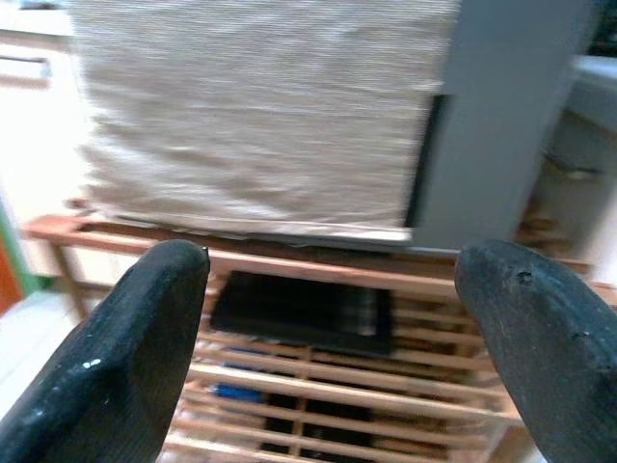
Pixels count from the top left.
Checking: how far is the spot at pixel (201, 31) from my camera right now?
roughly 30.7 cm
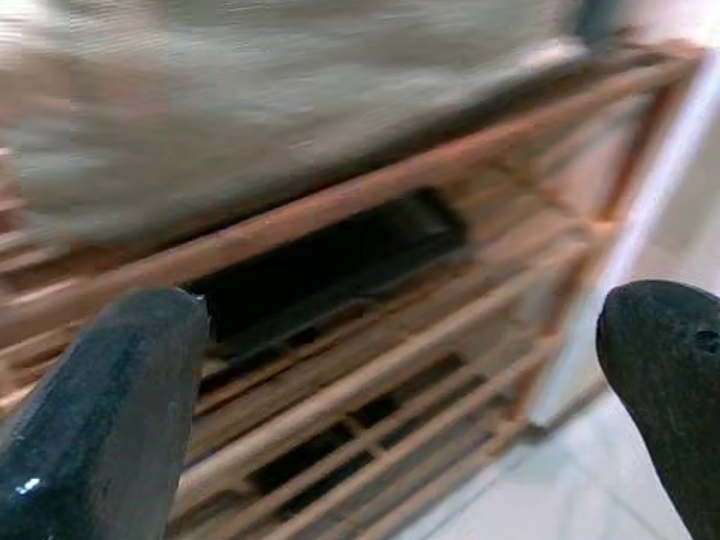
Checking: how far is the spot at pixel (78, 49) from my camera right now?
roughly 22.0 cm
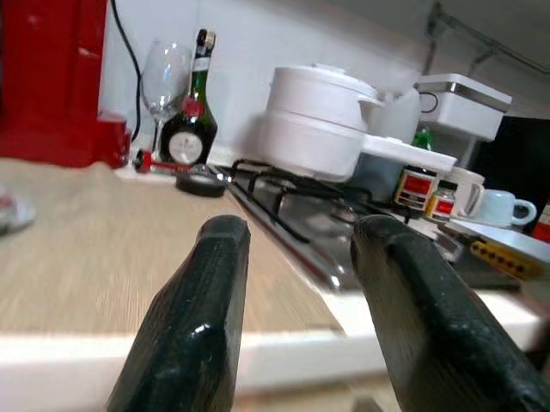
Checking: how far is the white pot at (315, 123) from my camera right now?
roughly 57.6 cm
